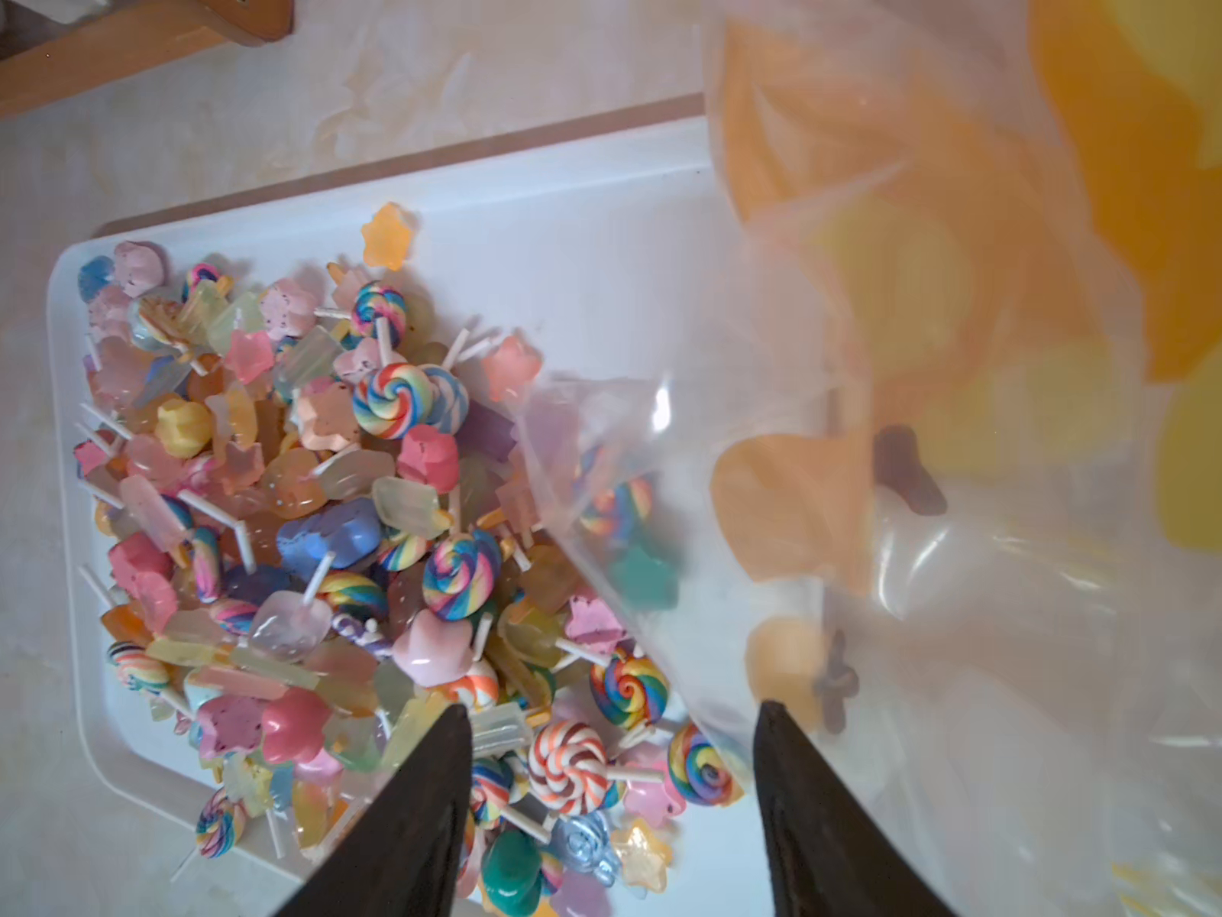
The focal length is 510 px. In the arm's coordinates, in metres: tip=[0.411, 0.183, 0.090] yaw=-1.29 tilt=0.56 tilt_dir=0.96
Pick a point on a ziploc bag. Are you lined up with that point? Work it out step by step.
Ziploc bag: at (972, 485)
Spot straight below the gripper: (688, 613)
Gap right in the image ≈ 0.071 m
Gap up in the image ≈ 0.040 m
Image right, in the arm's axes = (cos(yaw), sin(yaw)) = (cos(-1.29), sin(-1.29)) = (0.277, -0.961)
Image up, in the arm's axes = (-sin(yaw), cos(yaw)) = (0.961, 0.277)
Move = gap right * image right + gap up * image up = 0.071 * (0.277, -0.961) + 0.040 * (0.961, 0.277) = (0.058, -0.057) m
Target = tip + move = (0.411, 0.183) + (0.058, -0.057) = (0.469, 0.126) m
Distance to move = sqrt(0.058^2 + (-0.057)^2) = 0.081 m
Lined up (within 0.02 m)? 0.081 >= 0.02, so no
